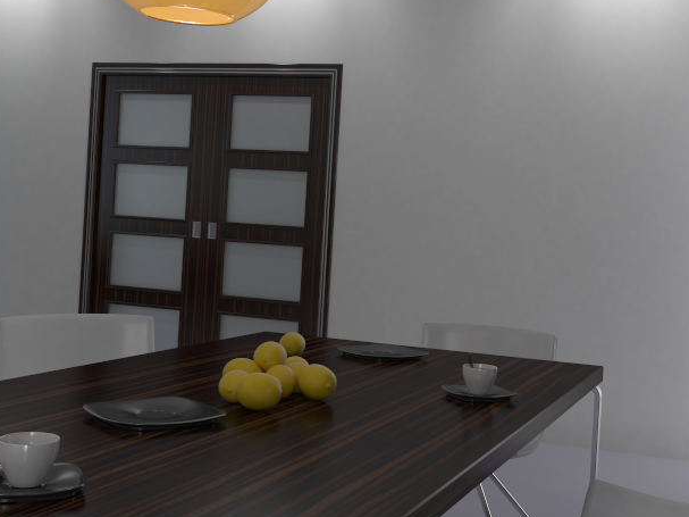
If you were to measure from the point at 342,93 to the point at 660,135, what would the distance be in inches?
73.1

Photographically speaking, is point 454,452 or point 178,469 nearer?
point 178,469

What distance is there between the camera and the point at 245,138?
622 centimetres

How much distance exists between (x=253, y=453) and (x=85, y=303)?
5173mm

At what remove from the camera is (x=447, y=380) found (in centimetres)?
256

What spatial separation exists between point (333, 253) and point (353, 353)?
10.2 feet

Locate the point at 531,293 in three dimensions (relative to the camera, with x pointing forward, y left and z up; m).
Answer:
(5.48, -1.03, -0.19)

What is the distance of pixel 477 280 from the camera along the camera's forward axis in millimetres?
5602

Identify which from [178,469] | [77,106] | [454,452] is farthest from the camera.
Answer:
[77,106]

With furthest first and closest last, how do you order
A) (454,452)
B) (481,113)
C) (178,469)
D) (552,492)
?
1. (481,113)
2. (552,492)
3. (454,452)
4. (178,469)

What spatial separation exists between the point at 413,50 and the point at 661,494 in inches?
109

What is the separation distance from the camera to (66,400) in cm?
209

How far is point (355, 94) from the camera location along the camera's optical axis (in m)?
5.88

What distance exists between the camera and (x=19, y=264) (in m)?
6.87

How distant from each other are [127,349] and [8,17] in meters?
4.19

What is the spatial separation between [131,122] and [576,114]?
2874 millimetres

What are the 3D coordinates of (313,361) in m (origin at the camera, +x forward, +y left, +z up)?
(2.76, 0.08, -0.28)

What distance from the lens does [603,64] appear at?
5292 millimetres

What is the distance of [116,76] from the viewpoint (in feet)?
21.5

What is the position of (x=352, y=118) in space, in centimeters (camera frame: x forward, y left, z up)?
(589, -5, 82)

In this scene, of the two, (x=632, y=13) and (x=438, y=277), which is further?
(x=438, y=277)

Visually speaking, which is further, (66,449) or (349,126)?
(349,126)

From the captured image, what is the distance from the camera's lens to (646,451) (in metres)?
5.25
